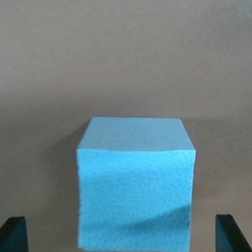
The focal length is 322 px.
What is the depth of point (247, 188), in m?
0.227
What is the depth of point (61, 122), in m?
0.211
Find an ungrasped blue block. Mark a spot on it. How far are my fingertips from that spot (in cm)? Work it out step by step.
Where the fingertips would meet: at (121, 221), depth ≈ 16.4 cm
Ungrasped blue block: at (134, 184), depth ≈ 14.9 cm
Forward = object depth − fingertip depth = 14.9 − 16.4 = -1.5 cm
Right of the fingertips ≈ 0.7 cm
Down from the fingertips ≈ -2.3 cm
Straight-line distance = √(forward² + right² + down²) = √((-1.5)² + 0.7² + (-2.3)²) = 2.8 cm
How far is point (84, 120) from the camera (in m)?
0.207
